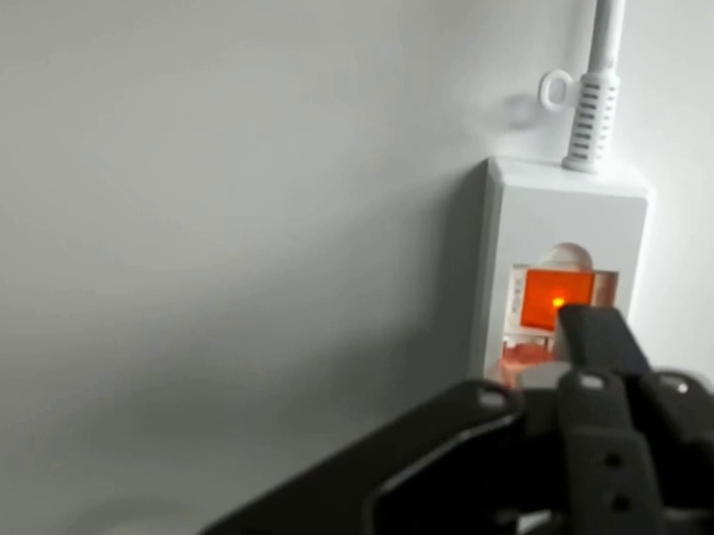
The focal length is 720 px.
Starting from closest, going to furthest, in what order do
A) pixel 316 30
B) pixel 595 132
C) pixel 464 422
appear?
1. pixel 464 422
2. pixel 595 132
3. pixel 316 30

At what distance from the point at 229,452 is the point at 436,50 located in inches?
6.85

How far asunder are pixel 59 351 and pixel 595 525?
247mm

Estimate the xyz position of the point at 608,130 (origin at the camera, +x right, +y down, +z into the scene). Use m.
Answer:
(0.079, -0.043, 0.219)

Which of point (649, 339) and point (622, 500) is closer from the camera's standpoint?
point (622, 500)

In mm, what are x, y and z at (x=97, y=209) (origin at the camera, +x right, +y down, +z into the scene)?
(-88, -20, 266)

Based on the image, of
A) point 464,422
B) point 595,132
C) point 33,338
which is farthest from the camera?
point 33,338

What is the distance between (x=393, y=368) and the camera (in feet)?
0.902

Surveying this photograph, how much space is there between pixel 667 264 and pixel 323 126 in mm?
132

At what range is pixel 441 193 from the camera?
25.0 cm

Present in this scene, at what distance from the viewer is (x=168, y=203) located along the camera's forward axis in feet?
0.861

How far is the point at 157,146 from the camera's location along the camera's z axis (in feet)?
0.841

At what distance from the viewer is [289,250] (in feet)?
0.864

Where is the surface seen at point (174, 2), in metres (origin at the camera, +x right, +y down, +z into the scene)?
(-0.057, -0.084, 0.240)

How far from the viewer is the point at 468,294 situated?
26.1cm

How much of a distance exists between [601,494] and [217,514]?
0.247 m

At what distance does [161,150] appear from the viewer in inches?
10.09

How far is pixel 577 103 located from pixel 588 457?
15.2cm

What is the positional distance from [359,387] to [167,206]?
9.6cm

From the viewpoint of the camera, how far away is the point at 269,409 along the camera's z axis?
0.287 metres

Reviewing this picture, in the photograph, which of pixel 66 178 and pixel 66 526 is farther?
pixel 66 526

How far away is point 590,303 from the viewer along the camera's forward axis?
221 millimetres

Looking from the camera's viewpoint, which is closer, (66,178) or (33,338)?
(66,178)
